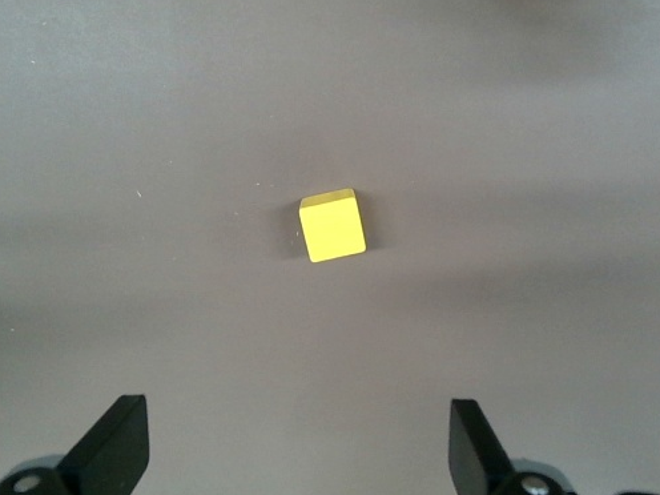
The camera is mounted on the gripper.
Operator: Tell me the distance between the camera and the point at x=201, y=419. (in meters)
Robot: 0.551 meters
Operator: i need the depth for the point at x=163, y=168
(in meters)
Robot: 0.473 meters
Operator: How far is the point at x=510, y=414 located from the point at x=523, y=120, in meters?
Robot: 0.307 meters
